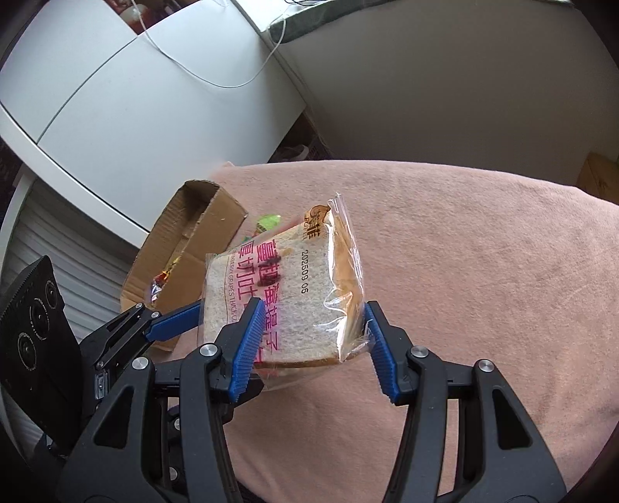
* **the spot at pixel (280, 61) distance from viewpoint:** 57.4 centimetres
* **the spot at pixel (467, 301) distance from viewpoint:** 15.9 centimetres
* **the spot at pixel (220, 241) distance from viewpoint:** 31.8 centimetres
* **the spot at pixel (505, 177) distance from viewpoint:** 18.1 centimetres
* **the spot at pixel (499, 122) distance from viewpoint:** 42.5 centimetres
